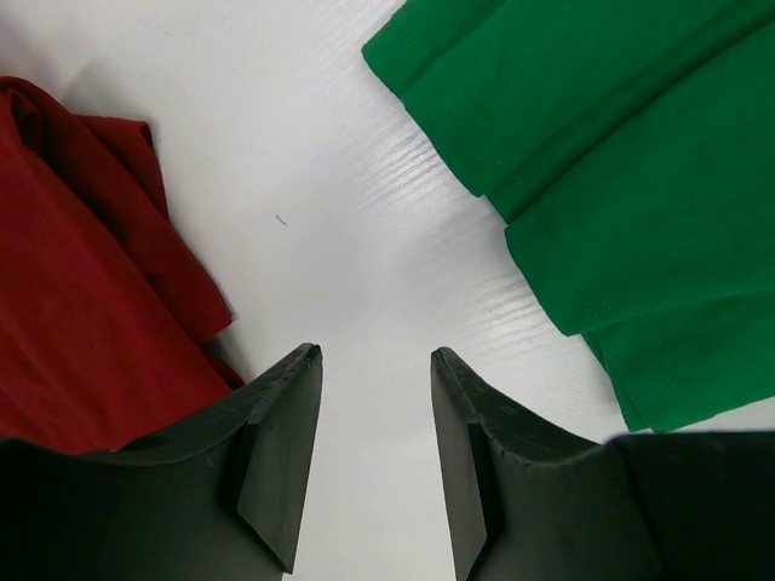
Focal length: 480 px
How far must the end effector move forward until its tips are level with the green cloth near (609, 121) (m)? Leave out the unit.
0.059

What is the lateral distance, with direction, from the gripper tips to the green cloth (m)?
right by 0.078

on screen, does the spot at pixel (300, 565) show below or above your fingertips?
below

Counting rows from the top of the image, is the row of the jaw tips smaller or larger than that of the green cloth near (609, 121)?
larger

